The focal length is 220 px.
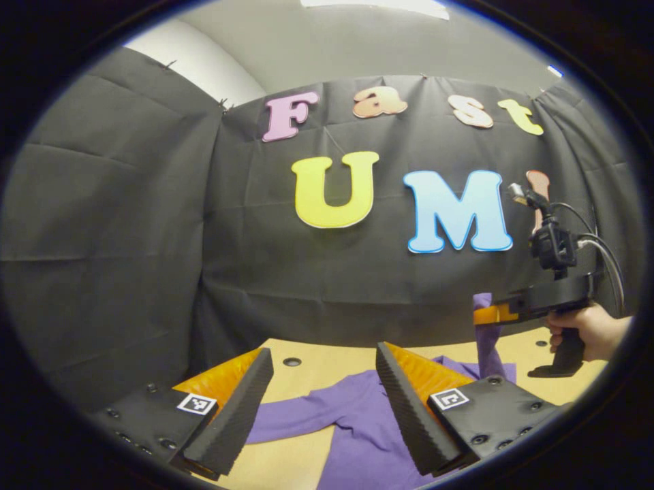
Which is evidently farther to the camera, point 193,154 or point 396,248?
point 193,154

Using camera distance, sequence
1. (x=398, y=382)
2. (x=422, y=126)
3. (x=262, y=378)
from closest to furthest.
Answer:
(x=398, y=382)
(x=262, y=378)
(x=422, y=126)

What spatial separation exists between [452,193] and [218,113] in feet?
4.661

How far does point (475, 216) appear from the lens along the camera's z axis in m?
0.601

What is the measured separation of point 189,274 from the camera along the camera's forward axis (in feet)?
2.828

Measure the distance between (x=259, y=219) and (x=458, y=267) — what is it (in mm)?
766

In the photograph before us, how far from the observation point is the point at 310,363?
0.572 m

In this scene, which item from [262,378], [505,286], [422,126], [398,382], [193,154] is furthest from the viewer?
[193,154]

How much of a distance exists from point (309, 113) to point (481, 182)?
2.898 feet

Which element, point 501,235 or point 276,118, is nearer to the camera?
point 501,235

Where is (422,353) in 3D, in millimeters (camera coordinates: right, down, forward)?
(323, 412, 598)

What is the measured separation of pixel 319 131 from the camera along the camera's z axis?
2.887ft

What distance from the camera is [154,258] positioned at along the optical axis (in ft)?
2.258

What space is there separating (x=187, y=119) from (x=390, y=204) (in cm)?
115.0

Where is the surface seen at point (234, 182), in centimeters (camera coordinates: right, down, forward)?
(-44.2, -34.1, 93.7)

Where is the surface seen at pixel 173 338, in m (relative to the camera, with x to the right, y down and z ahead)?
(-0.682, 0.472, 0.707)

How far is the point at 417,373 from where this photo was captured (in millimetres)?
91

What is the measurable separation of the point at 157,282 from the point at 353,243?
0.804 m

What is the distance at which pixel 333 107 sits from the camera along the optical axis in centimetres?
91.4

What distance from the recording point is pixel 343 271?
0.724 meters

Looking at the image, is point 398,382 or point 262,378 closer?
point 398,382

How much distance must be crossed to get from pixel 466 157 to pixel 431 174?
7.53 inches

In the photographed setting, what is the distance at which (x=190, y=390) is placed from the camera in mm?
67
